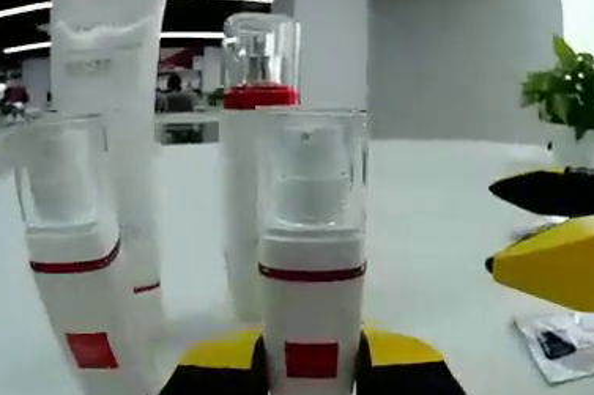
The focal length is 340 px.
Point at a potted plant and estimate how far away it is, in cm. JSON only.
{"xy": [579, 96], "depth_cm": 61.5}
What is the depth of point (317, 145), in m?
0.075
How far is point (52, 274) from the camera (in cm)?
7.3
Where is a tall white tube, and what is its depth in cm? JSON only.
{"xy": [106, 18], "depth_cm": 11.9}
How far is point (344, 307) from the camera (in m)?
0.084
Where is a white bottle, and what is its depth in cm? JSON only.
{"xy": [312, 184], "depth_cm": 7.7}
